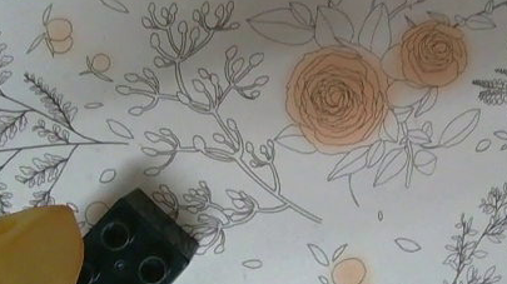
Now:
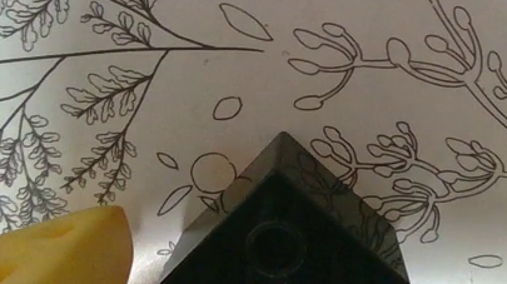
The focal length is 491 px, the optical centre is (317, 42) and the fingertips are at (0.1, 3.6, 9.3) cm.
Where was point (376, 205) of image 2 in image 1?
[188, 230]
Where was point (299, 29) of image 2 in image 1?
[147, 132]
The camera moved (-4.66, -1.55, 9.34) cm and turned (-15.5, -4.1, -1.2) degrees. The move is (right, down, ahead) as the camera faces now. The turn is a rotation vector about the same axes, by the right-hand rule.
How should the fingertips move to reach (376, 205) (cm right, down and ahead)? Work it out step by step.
In image 1: (188, 230)
Lens distortion: small
Without the rotation = (188, 230) rotated by (15.5, 4.1, 1.2) degrees = (229, 85)
Disparity in x = 229 - 376 = -147 px
Pixels from centre = 229 - 317 = -88 px
Depth = (focal length * move right - pixels from centre * move ahead) / disparity = (491 * (-4.66) - (-88) * 9.34) / (-147) = (-2288.06 - (-821.92)) / (-147) = -1466.14 / (-147) = 10.0 cm
Right of the camera = (x - centre x) * depth / focal length = (376 - 317) * 10.0 / 491 = 1.2 cm
Down from the camera = (y - centre y) * depth / focal length = (205 - 42) * 10.0 / 491 = 3.3 cm
From the fingertips = (right, down, depth) - fingertips = (1.2, 3.3, 10.0) - (0.1, 3.6, 9.3) = (1.1, -0.3, 0.7) cm
Between the fingers? maybe
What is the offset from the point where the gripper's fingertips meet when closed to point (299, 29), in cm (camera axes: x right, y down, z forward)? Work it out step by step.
In image 1: (147, 132)
Lens distortion: small
Without the rotation = (147, 132) rotated by (15.5, 4.1, 1.2) degrees = (187, -6)
Disparity in x = 187 - 299 = -112 px
Pixels from centre = 187 - 317 = -130 px
Depth = (focal length * move right - pixels from centre * move ahead) / disparity = (491 * (-4.66) - (-130) * 9.34) / (-112) = (-2288.06 - (-1214.2)) / (-112) = -1073.86 / (-112) = 9.6 cm
Right of the camera = (x - centre x) * depth / focal length = (299 - 317) * 9.6 / 491 = -0.4 cm
Down from the camera = (y - centre y) * depth / focal length = (29 - 42) * 9.6 / 491 = -0.3 cm
From the fingertips = (right, down, depth) - fingertips = (-0.4, -0.3, 9.6) - (0.1, 3.6, 9.3) = (-0.5, -3.9, 0.3) cm
Between the fingers? no
